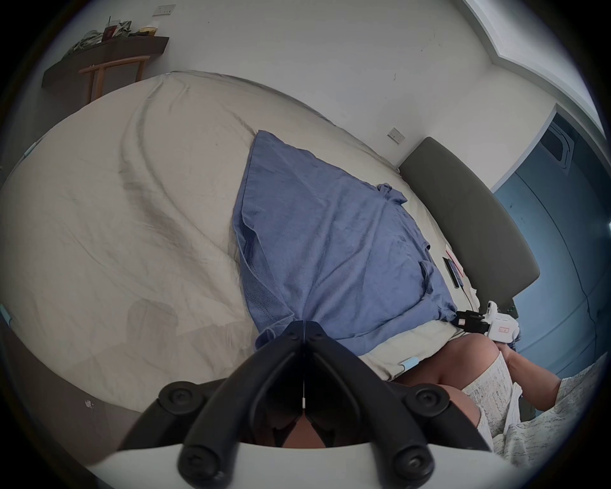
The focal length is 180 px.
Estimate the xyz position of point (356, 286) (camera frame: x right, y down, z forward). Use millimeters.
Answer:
(77, 62, 261)

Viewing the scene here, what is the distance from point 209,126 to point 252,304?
398mm

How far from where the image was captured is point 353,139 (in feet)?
3.660

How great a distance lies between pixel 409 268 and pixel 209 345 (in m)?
0.440

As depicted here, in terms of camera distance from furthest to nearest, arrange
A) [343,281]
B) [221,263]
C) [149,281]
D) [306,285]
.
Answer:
[343,281] → [306,285] → [221,263] → [149,281]

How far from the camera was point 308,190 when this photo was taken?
346mm

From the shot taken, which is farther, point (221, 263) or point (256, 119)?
point (256, 119)

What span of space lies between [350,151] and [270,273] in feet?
2.756

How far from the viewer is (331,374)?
0.062 meters

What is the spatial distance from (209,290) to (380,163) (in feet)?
4.272

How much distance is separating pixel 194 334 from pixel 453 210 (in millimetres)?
1474

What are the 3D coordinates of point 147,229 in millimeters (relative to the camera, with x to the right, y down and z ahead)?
(-170, -16, 145)

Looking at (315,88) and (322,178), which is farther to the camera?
(315,88)

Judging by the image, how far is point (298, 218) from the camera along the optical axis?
0.920 ft

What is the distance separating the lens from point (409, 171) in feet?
4.584

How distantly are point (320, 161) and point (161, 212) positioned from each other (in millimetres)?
439

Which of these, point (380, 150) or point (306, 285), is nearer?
point (306, 285)

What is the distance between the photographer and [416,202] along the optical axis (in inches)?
40.49

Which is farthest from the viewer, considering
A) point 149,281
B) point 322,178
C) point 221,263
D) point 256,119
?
point 256,119

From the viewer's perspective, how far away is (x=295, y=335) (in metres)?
0.091

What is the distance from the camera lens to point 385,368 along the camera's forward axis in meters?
0.193

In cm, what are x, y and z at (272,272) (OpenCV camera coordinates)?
(-3.7, 3.1, 19.7)

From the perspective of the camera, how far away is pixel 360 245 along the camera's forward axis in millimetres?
330
